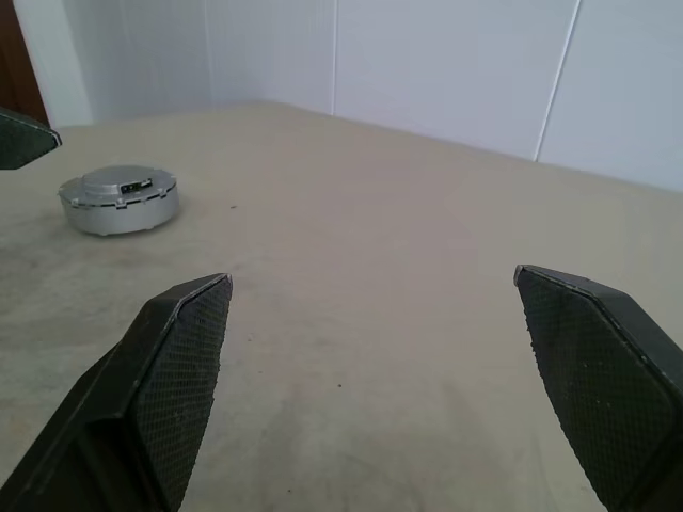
Operator: What distance is the spot at (107, 180) from the camera at?
Robot: 0.361 meters.
Operator: depth of the spot at (372, 370) relative to the spot at (463, 480), how much more
Robot: 0.054 meters.
Operator: Depth comparison between the spot at (171, 368) and the spot at (473, 461): which is farther?
Robot: The spot at (473, 461).
Operator: Quick check: how far is the spot at (175, 425) from the spot at (473, 461)?
Robot: 0.155 meters.
Operator: what depth is the spot at (175, 425) at
Robot: 0.070 meters.
